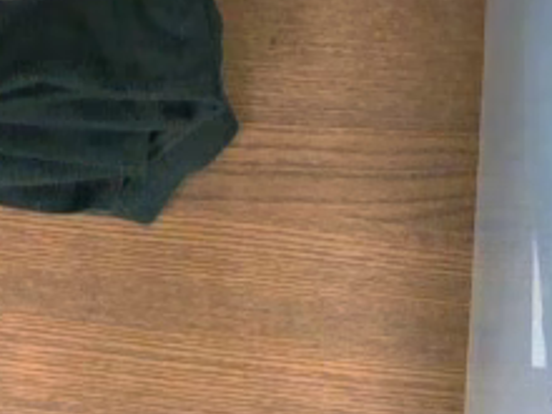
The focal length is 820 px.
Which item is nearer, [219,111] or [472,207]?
[219,111]

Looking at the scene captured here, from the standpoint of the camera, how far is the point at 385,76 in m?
0.334

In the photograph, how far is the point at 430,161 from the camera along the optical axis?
0.336 m

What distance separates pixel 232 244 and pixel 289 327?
3.9 centimetres

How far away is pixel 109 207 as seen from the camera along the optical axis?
0.987 ft

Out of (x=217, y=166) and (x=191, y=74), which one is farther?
(x=217, y=166)

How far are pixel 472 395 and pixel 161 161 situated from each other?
147 mm

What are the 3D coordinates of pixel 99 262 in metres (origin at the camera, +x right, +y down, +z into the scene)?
(-0.070, 0.022, 0.316)

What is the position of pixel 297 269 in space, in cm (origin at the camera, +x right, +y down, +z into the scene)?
(0.7, 2.4, 32.7)

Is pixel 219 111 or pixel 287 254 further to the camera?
pixel 287 254

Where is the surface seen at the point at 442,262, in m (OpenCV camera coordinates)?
(0.064, 0.021, 0.335)

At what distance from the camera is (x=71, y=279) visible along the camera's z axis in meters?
0.315

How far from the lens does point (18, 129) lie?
28.0 cm

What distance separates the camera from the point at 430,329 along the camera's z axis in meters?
0.334

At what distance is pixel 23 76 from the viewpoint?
271 mm

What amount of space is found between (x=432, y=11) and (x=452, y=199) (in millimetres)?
77

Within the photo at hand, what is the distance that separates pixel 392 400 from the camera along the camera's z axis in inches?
13.02

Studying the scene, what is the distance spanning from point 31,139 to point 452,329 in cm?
17.8

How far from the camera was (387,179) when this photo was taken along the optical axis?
0.333 m
